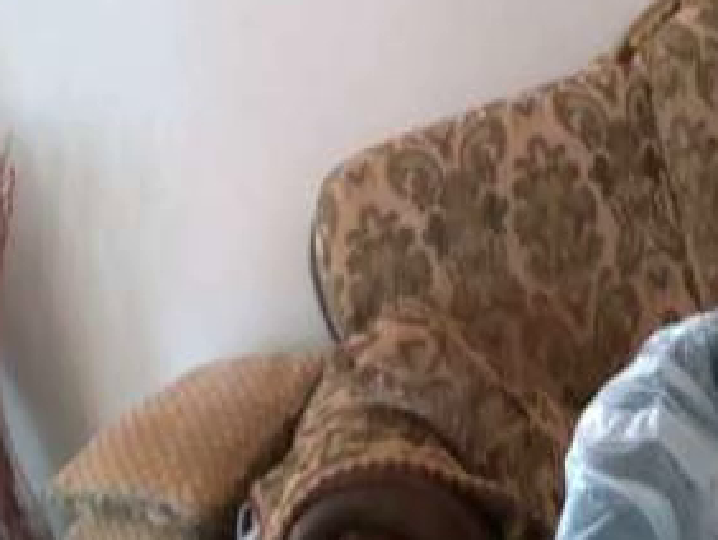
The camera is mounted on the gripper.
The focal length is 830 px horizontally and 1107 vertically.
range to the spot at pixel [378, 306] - 1.72 metres
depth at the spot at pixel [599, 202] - 1.70 metres
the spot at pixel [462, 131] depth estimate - 1.75 metres
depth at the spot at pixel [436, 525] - 1.17 metres
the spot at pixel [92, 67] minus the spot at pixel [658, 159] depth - 0.31 metres
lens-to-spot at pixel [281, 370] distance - 1.75 metres
